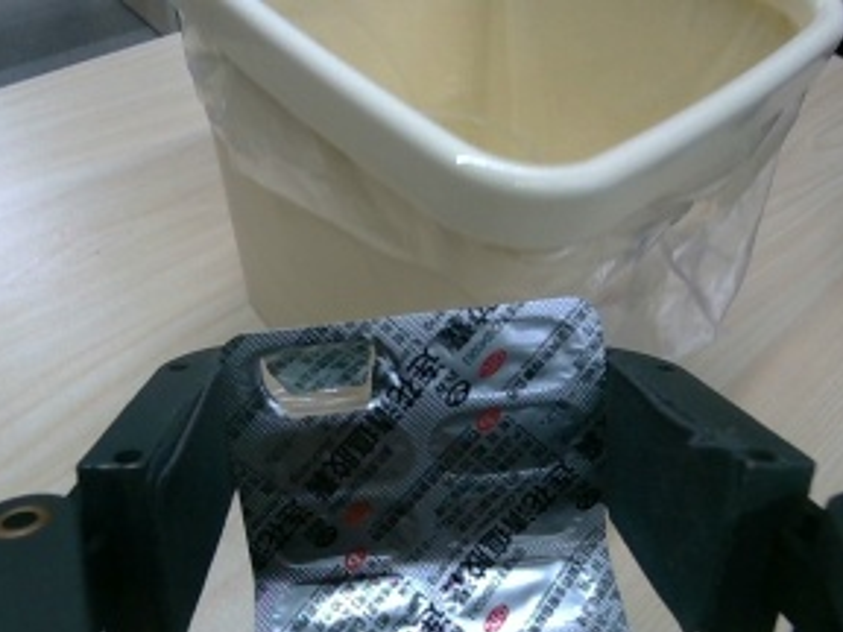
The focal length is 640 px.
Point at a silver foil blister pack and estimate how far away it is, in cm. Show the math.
Location: (417, 425)
Opposite edges: (248, 539), (594, 498)
Size in the image = √((594 - 248)² + (539 - 498)²) = 348 px
True size ≈ 5.3 cm
Depth = focal length · true size / size in the image = 640 · 5.3 / 348 = 9.7 cm
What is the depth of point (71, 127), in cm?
37.0
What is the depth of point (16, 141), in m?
0.36
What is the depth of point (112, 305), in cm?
29.1
